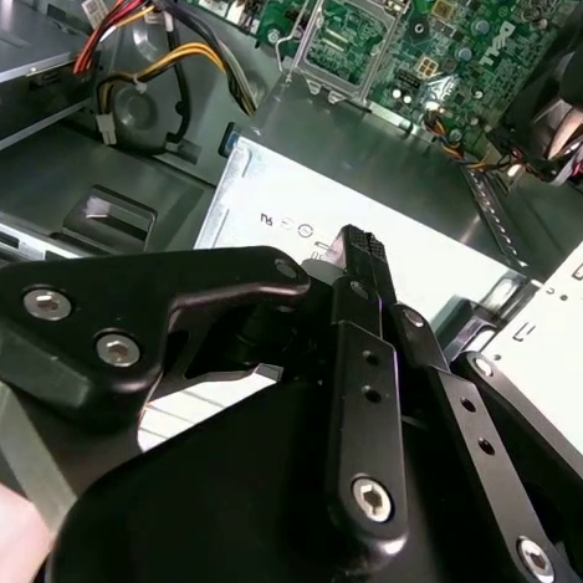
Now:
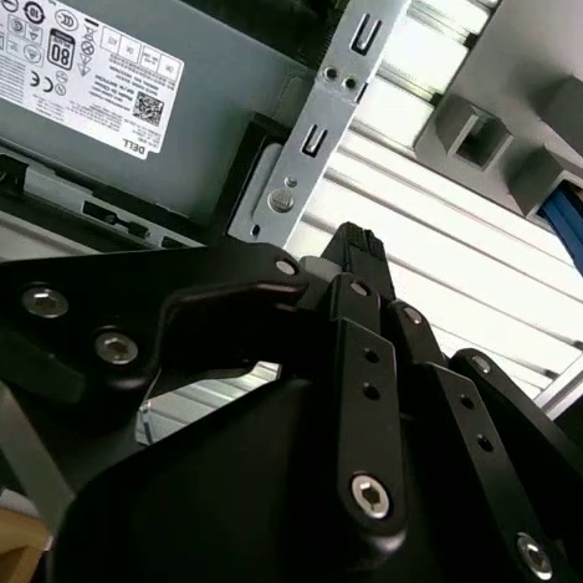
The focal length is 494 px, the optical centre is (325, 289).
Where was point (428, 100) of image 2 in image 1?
hidden
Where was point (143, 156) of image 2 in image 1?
hidden
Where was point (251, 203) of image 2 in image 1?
hidden
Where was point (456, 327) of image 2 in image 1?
[536, 399]
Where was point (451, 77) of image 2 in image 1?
hidden
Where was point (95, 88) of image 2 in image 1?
hidden
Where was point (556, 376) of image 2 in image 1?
out of view
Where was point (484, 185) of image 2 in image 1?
hidden
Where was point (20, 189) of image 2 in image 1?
hidden
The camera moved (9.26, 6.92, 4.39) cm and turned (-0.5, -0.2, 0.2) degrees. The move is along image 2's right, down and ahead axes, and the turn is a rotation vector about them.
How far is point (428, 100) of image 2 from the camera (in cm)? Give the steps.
Same point in image 1: hidden, so can't triangulate
Depth by eye ≈ 32.6 cm
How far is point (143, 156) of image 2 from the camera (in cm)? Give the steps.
Same point in image 1: hidden, so can't triangulate
Depth by eye ≈ 19.4 cm
